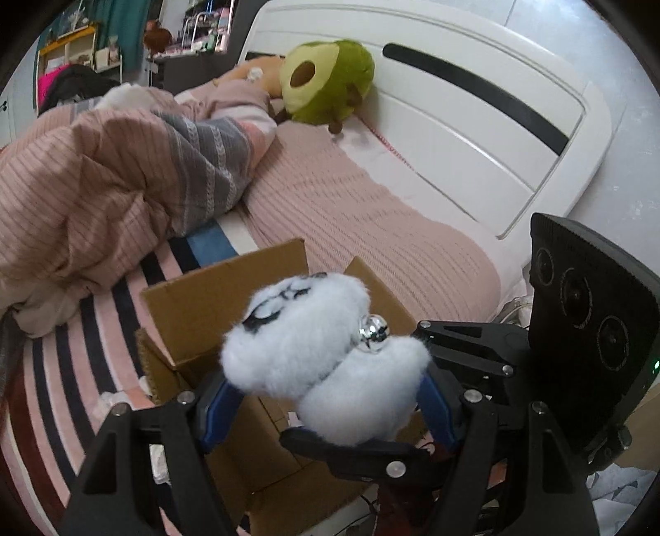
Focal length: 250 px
Q1. Determine whether point (228, 327) is positioned at a distance of less than 10 in from the camera. (yes/no)
A1. yes

Q2. is point (497, 221) behind point (293, 334) depth-wise
(yes/no)
A2. yes

Q3. How far is point (402, 178) from me, looking through this camera (inches)?
A3. 20.7

